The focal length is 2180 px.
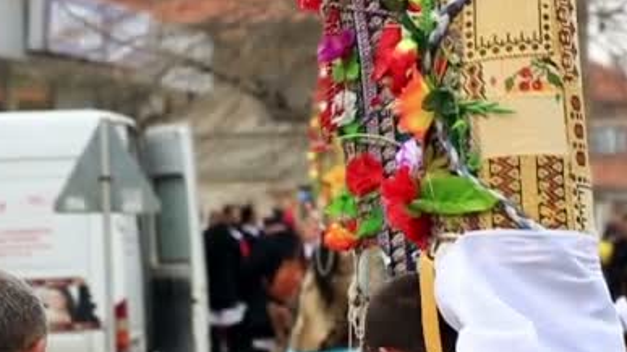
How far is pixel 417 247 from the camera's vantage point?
4914 mm

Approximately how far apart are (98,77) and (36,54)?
5.41 ft

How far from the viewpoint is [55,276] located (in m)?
15.6

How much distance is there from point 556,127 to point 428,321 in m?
0.46

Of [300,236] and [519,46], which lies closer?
[519,46]

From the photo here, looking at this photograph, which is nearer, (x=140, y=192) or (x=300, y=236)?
(x=140, y=192)

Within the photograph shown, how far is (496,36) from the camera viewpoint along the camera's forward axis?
4316mm

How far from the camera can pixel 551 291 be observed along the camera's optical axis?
4.12 m

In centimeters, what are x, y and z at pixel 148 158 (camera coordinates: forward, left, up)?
(1846, 140, 15)

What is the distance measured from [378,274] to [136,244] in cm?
1146

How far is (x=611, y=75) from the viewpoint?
26313 millimetres

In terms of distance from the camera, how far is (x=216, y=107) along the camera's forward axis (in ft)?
133

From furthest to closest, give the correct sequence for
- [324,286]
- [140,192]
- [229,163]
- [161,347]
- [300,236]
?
[229,163], [300,236], [161,347], [140,192], [324,286]

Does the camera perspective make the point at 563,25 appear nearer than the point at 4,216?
Yes

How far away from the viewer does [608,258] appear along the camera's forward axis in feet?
60.2

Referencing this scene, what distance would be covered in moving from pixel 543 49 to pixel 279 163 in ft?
107

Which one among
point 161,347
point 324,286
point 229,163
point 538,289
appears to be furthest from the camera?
point 229,163

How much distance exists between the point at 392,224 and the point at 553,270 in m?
0.49

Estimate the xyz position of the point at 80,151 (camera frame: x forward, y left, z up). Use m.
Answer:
(15.62, 1.67, 0.17)

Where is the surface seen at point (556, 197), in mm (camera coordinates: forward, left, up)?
(4268, -476, -41)

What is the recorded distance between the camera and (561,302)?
162 inches

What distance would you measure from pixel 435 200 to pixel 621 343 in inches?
18.1

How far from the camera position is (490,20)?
4328 millimetres
